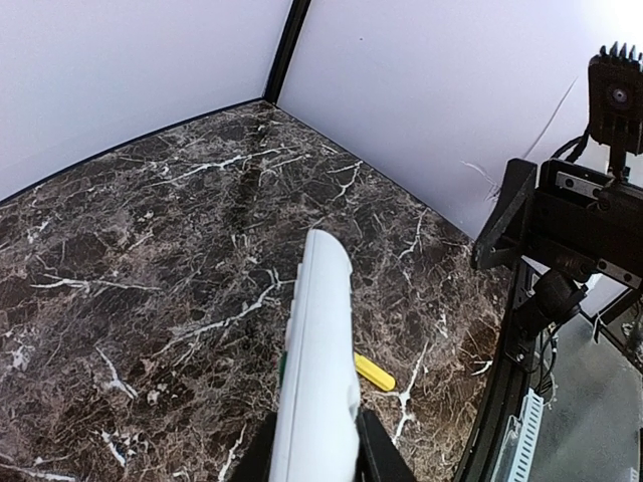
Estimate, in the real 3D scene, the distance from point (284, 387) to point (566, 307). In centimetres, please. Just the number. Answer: 53.9
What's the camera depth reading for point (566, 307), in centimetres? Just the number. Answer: 43.1
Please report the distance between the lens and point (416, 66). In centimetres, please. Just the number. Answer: 64.0
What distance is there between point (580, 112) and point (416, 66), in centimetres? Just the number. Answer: 35.1
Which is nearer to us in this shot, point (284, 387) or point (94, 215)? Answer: point (284, 387)
